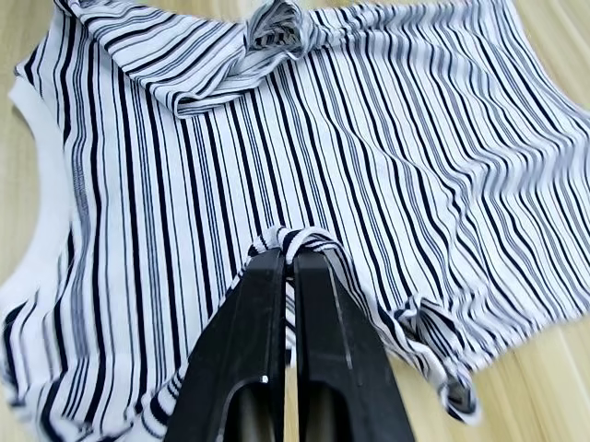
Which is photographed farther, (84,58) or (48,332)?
(84,58)

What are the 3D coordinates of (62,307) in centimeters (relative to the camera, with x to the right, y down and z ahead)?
(-12.7, 3.8, 15.3)

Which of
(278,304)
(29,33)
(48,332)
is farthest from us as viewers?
(29,33)

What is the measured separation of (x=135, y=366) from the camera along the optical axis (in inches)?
6.09

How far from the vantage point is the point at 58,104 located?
0.193 m

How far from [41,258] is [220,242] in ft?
0.329

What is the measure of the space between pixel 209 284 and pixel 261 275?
0.370 feet

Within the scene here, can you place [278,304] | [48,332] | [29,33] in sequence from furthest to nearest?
[29,33]
[48,332]
[278,304]

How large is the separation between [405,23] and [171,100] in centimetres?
24.4

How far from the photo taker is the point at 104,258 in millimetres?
167

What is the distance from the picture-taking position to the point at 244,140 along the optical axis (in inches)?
8.37

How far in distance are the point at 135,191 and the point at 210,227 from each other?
5.5 cm

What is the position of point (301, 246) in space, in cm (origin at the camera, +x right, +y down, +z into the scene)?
(0.3, 0.3, 9.6)

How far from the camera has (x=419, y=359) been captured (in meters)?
0.161

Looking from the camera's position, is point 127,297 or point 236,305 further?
point 127,297

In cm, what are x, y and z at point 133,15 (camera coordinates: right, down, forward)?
(-12.7, -17.5, 21.8)

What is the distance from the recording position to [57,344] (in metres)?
0.148

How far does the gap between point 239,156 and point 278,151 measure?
0.030m

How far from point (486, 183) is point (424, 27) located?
18.3cm

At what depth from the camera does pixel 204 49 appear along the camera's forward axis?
22.2 centimetres

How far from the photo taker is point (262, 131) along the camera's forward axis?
0.218 meters

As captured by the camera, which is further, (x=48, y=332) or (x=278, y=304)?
(x=48, y=332)

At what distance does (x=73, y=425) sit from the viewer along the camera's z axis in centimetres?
13.8
